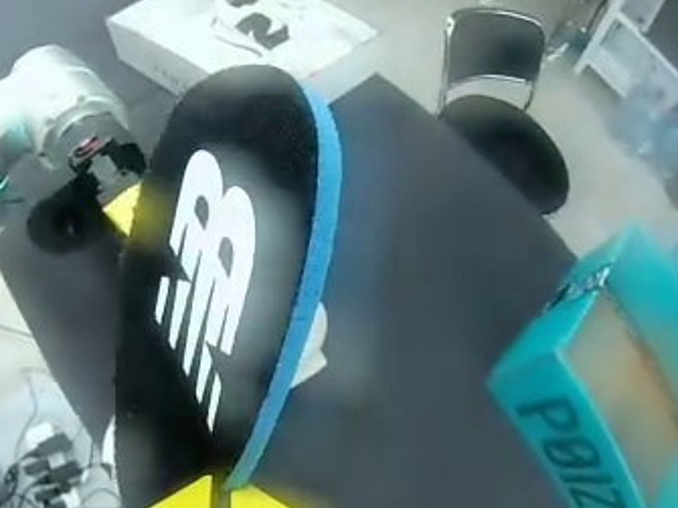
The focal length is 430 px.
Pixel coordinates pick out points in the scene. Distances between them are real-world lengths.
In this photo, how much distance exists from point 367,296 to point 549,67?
96.09 inches

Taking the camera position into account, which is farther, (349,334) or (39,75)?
(349,334)

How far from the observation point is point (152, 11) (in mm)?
646

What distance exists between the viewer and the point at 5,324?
112.6cm

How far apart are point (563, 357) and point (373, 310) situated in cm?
24.4

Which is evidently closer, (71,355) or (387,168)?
(71,355)

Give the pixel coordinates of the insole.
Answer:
(223, 276)

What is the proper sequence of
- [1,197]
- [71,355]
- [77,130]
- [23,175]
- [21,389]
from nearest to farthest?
[77,130] < [1,197] < [71,355] < [23,175] < [21,389]

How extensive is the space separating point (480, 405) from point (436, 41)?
2168 millimetres

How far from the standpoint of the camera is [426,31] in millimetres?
2175

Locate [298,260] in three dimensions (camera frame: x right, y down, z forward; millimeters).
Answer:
(-9, 1, 94)

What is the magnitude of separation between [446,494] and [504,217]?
1.340 ft

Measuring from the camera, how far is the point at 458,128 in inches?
39.36

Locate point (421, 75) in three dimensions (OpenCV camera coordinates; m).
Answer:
(0.449, -0.879, 1.976)

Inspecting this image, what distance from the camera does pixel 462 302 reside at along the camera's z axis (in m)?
0.562

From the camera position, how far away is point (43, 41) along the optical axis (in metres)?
0.704

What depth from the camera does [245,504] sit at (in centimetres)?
8.9

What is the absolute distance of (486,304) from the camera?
1.861 ft
